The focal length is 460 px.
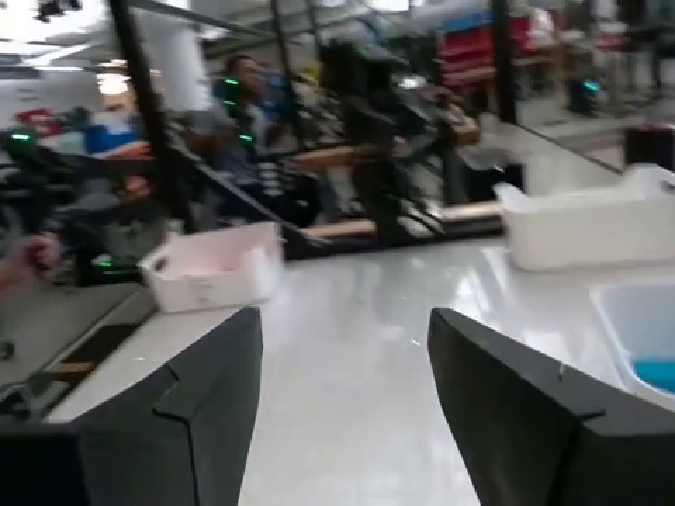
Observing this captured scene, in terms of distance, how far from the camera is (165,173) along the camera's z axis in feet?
2.533

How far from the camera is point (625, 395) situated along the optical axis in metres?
0.068

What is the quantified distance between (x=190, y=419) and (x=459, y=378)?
5.4 centimetres

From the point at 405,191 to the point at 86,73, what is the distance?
3.937 meters

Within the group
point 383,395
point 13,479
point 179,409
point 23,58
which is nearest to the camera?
point 13,479

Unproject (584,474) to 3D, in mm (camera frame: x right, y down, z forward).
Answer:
(30, 27, 59)

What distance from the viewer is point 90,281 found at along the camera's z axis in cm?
86.4

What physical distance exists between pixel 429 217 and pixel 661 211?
31.9 centimetres

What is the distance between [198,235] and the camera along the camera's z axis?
0.758m

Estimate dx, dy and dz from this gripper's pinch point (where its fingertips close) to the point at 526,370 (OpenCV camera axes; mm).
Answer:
(30, 0, -34)

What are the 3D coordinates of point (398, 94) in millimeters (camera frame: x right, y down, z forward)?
(77, -203, 595)

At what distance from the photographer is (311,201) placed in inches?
95.03

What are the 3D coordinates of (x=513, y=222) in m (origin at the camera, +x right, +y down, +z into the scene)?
(0.215, -0.037, 0.584)

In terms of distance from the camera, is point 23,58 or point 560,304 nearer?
point 560,304

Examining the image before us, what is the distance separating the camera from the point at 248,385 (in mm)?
90

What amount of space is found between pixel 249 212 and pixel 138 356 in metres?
0.339

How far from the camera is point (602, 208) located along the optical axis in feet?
1.819

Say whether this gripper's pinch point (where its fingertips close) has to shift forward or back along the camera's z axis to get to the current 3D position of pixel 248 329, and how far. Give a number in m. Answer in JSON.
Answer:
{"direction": "back", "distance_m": 0.019}

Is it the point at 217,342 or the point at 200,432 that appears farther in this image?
the point at 217,342

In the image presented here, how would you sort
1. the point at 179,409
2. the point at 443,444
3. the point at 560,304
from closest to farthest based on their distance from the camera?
1. the point at 179,409
2. the point at 443,444
3. the point at 560,304

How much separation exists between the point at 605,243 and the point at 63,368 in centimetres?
240.5

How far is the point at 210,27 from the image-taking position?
9.993ft

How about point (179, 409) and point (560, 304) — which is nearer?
point (179, 409)

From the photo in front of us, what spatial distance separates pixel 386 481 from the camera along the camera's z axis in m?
0.334

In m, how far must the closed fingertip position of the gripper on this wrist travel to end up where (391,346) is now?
0.407

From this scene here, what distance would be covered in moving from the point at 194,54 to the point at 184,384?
3474 mm

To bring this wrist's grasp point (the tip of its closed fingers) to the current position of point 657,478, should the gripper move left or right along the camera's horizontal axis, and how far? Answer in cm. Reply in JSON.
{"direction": "right", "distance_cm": 3.2}
